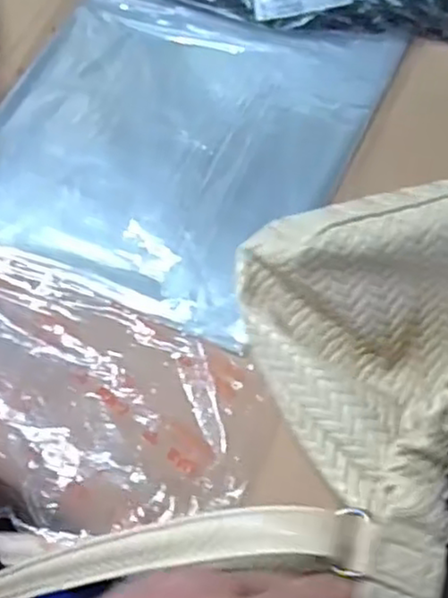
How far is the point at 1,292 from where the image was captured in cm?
40.7

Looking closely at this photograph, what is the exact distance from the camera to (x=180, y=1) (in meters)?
0.520

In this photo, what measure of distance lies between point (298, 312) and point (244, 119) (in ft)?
0.623

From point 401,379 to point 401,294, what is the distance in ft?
0.157

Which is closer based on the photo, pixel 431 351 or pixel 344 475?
pixel 344 475

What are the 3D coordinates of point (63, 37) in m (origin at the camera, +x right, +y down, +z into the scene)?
(-0.119, -0.194, 0.508)

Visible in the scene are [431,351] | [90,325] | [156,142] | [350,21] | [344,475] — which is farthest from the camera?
[350,21]

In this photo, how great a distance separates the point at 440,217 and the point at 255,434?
148 millimetres

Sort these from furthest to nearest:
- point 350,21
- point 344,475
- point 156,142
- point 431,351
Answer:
point 350,21, point 156,142, point 431,351, point 344,475

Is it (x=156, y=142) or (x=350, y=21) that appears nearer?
(x=156, y=142)

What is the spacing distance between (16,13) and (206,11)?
40.9cm

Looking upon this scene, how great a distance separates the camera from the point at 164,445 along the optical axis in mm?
365

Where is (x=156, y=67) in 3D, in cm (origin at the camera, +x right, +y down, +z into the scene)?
(-4.8, -16.4, 48.8)

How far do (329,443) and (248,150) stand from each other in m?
0.225

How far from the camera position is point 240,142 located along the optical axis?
46.6 centimetres

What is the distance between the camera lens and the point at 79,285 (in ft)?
1.349

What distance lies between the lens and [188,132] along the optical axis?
0.465 meters

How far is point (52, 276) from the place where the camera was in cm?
41.1

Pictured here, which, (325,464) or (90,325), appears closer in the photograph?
(325,464)

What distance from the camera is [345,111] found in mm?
481

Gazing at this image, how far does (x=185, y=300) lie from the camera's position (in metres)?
0.408

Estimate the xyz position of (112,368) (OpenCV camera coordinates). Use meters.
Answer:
(-0.062, 0.038, 0.386)

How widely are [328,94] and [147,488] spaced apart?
29.7 centimetres
